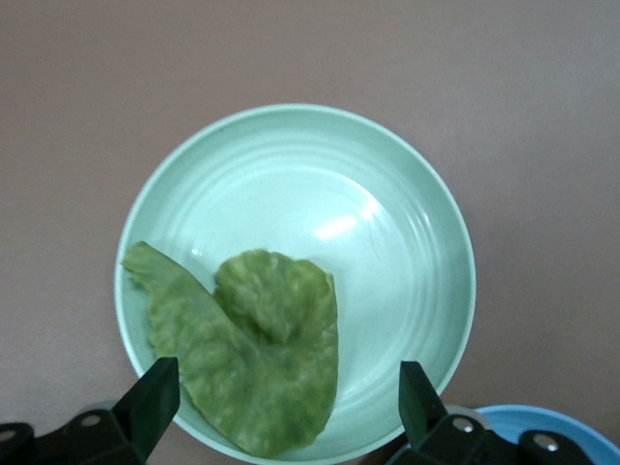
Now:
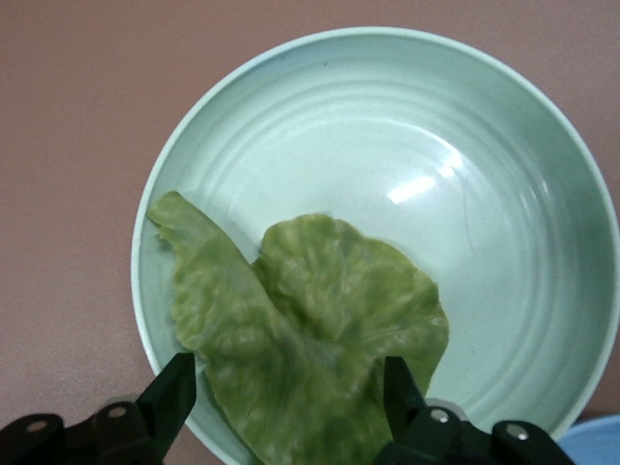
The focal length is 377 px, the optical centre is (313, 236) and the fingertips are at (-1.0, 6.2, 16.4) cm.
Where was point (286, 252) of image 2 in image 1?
[237, 280]
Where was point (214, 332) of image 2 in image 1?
[187, 350]
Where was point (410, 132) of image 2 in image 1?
[323, 176]
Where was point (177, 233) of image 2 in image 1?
[148, 275]
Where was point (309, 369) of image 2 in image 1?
[265, 368]
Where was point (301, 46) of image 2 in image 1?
[235, 121]
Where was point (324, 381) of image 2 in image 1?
[277, 375]
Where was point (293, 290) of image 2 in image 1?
[246, 309]
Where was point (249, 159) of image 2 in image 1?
[201, 207]
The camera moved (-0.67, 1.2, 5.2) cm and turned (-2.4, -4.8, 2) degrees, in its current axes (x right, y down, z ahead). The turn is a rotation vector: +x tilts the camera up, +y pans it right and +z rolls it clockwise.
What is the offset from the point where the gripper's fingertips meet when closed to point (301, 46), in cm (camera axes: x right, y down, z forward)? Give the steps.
Same point in image 1: (235, 121)
Lens distortion: small
Corrected for the turn = (235, 121) rotated by (2.4, 4.8, -2) degrees = (262, 108)
Parallax in y = 108 − 46 = 62 px
Pixels from centre = 108 − 236 = -128 px
Depth = (focal length × move down − pixels from centre × move ahead) / parallax = (377 × 1.2 − (-128) × 5.2) / 62 = (452.4 − (-665.6)) / 62 = 1118 / 62 = 18.0 cm
Right of the camera = (x − centre x) × depth / focal length = (301 − 313) × 18.0 / 377 = -0.6 cm
Down from the camera = (y − centre y) × depth / focal length = (46 − 236) × 18.0 / 377 = -9.1 cm
Offset = (right, down, depth) − fingertips = (-0.6, -9.1, 18.0) − (-1.0, 6.2, 16.4) = (0.4, -15.3, 1.6) cm
Is that point where the fingertips would close? no
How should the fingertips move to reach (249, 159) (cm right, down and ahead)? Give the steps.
Same point in image 1: (201, 207)
Lens distortion: small
Corrected for the turn = (201, 207) rotated by (2.4, 4.8, -2) degrees = (233, 195)
Parallax in y = 195 − 159 = 36 px
Pixels from centre = 195 − 236 = -41 px
Depth = (focal length × move down − pixels from centre × move ahead) / parallax = (377 × 1.2 − (-41) × 5.2) / 36 = (452.4 − (-213.2)) / 36 = 665.6 / 36 = 18.5 cm
Right of the camera = (x − centre x) × depth / focal length = (249 − 313) × 18.5 / 377 = -3.1 cm
Down from the camera = (y − centre y) × depth / focal length = (159 − 236) × 18.5 / 377 = -3.8 cm
Offset = (right, down, depth) − fingertips = (-3.1, -3.8, 18.5) − (-1.0, 6.2, 16.4) = (-2.1, -10.0, 2.1) cm
Is that point where the fingertips would close? no
